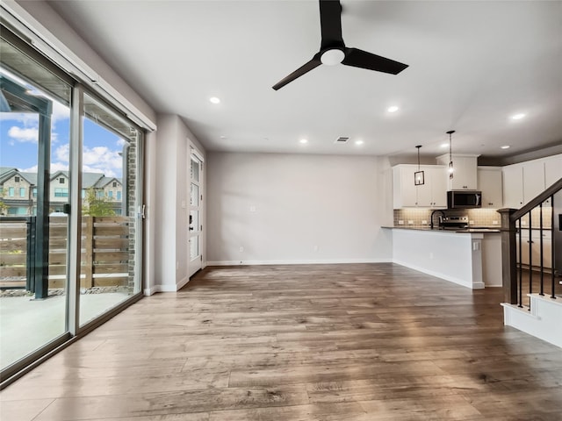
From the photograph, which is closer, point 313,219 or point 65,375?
point 65,375

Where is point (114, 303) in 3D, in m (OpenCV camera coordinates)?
(-1.98, 1.10, 2.79)

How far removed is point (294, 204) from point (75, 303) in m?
4.32

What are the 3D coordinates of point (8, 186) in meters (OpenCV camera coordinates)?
(-1.91, -0.17, 1.63)

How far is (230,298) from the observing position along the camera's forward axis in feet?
10.5

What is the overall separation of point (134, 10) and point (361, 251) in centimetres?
569

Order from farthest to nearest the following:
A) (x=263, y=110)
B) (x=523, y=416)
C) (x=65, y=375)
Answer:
(x=263, y=110) → (x=65, y=375) → (x=523, y=416)

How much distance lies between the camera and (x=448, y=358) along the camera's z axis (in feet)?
5.95

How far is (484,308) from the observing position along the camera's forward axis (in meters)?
2.84

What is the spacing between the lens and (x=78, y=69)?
2.02 meters

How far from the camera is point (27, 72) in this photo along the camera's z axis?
1772mm

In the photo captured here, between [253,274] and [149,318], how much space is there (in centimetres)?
223

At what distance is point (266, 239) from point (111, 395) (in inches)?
168

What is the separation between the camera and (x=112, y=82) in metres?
2.46

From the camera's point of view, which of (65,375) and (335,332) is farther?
(335,332)

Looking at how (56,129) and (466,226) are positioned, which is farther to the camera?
(466,226)

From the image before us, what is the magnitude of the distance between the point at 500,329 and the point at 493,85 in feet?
8.74

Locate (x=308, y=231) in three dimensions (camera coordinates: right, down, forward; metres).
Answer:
(0.67, 0.50, 5.70)

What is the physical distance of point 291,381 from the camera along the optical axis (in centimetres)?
157

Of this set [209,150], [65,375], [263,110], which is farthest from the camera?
[209,150]

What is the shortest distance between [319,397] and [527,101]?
431 centimetres

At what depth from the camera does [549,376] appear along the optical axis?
1597mm

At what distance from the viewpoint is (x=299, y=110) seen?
342 cm
